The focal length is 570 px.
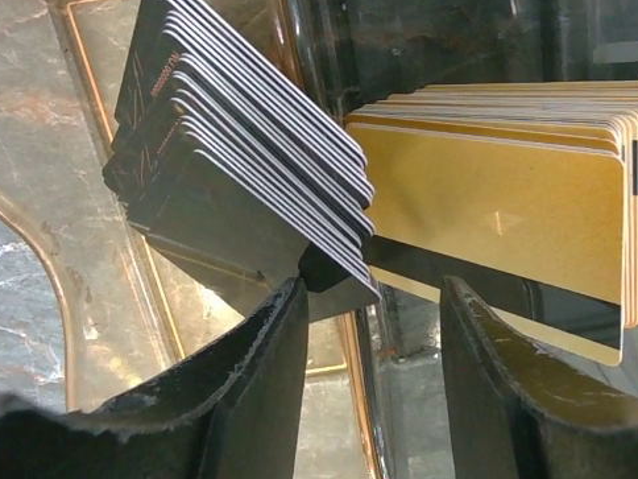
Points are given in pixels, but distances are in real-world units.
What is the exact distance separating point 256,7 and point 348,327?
0.114 m

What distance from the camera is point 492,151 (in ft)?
0.442

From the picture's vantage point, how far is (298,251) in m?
0.131

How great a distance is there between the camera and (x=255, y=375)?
8.7 centimetres

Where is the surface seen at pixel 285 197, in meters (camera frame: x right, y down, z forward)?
(-0.007, -0.009, 0.127)

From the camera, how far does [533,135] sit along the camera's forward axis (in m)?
0.126

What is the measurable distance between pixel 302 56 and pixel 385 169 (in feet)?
0.147

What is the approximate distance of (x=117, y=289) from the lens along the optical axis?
0.210m

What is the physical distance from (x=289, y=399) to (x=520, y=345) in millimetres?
45

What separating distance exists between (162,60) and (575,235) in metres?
0.100

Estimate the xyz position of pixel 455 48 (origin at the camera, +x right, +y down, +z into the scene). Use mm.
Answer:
(42, -59, 170)

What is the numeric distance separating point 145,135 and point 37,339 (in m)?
0.123

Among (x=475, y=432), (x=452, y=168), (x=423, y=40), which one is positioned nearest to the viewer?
(x=475, y=432)

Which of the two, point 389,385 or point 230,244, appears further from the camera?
point 389,385

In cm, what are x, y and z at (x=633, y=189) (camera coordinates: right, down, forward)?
(6.8, -1.1, 11.6)

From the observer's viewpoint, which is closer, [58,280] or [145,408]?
[145,408]

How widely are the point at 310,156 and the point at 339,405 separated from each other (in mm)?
127

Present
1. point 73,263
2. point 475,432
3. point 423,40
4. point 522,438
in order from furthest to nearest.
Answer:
1. point 73,263
2. point 423,40
3. point 475,432
4. point 522,438

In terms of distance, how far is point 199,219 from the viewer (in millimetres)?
134

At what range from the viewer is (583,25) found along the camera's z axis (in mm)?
165

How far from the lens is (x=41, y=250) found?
0.674ft

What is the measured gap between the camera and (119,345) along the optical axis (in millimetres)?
220

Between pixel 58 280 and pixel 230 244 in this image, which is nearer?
pixel 230 244
